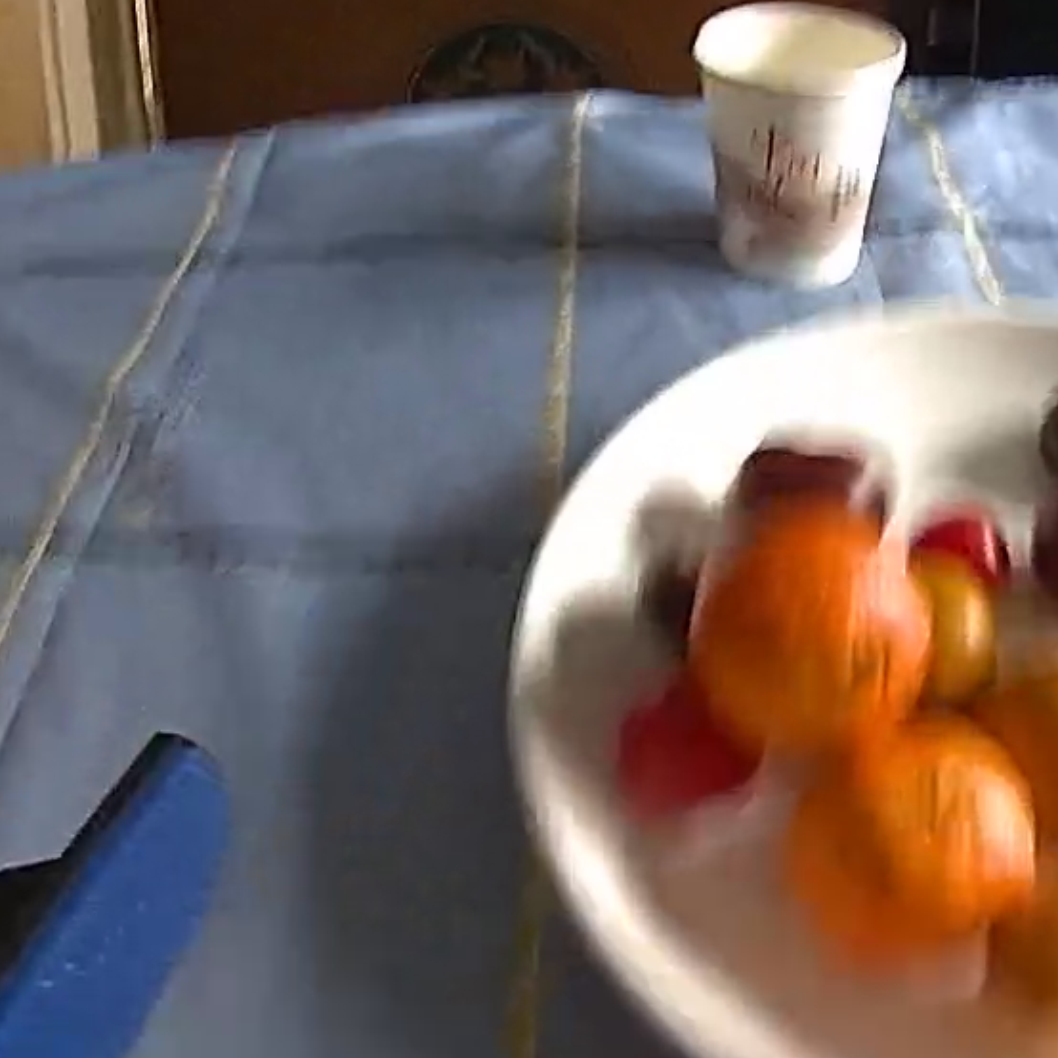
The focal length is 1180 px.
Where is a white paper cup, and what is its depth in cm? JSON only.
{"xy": [795, 81], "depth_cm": 37.3}
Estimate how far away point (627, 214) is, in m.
0.461
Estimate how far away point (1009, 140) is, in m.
0.502
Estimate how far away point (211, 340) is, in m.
0.398
